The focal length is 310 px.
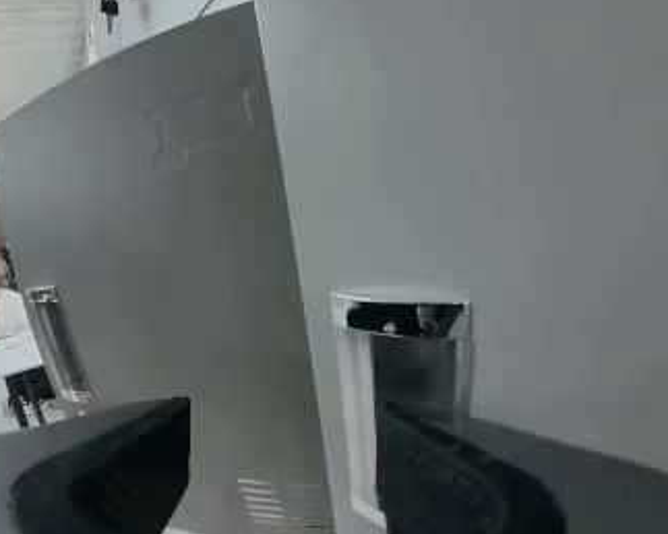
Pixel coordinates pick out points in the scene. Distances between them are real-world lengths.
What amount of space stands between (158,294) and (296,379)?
0.104m

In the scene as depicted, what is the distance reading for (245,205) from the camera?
16.4cm

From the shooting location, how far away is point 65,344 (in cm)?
19.7

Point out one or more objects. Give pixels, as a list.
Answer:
- shiny handle (406,365)

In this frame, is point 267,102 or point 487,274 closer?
point 487,274

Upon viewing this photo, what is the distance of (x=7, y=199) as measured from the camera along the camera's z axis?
168 mm

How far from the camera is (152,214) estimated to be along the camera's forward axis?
167 millimetres

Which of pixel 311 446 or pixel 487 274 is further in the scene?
pixel 311 446

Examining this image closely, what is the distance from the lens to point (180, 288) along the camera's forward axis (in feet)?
0.585

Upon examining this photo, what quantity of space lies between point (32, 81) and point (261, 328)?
3.743 m

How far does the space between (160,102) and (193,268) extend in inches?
4.03

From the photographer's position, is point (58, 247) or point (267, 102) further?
point (58, 247)

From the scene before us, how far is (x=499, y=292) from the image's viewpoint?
106 mm

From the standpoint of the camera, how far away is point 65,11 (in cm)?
129.6

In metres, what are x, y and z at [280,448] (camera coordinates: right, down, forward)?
(-0.034, 0.130, 0.205)

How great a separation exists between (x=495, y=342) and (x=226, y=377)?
0.523ft

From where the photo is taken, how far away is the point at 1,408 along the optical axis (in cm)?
155.5

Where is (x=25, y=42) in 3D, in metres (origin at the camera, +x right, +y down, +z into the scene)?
(-2.319, -1.774, 1.345)
